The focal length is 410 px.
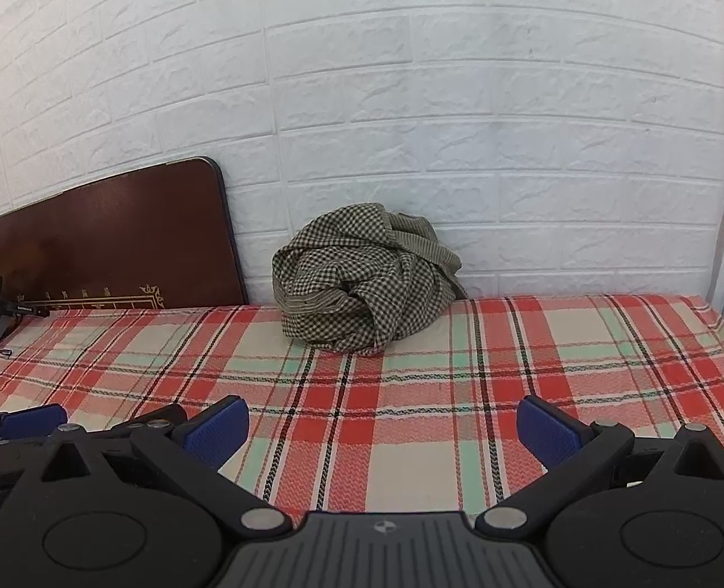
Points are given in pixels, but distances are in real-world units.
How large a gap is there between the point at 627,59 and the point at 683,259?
0.331 meters

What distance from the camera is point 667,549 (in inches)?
1.49

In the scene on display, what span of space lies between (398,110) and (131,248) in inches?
20.10

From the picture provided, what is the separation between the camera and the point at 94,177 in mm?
622

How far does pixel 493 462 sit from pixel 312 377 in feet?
0.757

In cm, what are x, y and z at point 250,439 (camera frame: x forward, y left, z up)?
(39.6, 11.6, -14.8)

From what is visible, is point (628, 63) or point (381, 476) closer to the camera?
point (381, 476)

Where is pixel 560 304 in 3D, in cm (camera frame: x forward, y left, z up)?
(51.9, -26.9, -1.3)

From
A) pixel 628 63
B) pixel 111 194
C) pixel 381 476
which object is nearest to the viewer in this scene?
pixel 381 476

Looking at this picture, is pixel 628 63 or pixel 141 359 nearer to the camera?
pixel 628 63

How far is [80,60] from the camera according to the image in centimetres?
52.0

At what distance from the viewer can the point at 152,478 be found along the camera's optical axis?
74 millimetres

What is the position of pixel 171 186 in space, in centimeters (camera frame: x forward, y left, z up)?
(59.3, 30.4, 17.0)

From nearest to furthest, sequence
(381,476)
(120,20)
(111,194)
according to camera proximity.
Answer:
(381,476) < (120,20) < (111,194)

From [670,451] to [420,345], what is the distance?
424 mm

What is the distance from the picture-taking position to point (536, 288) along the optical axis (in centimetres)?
59.3

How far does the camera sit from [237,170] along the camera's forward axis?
584mm

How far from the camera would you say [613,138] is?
0.471 m

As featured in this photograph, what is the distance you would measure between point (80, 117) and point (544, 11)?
2.512 ft

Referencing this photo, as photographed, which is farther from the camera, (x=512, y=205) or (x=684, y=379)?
(x=512, y=205)

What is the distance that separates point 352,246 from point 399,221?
0.070m

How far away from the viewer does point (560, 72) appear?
0.446 meters

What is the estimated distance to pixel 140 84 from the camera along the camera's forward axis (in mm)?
535
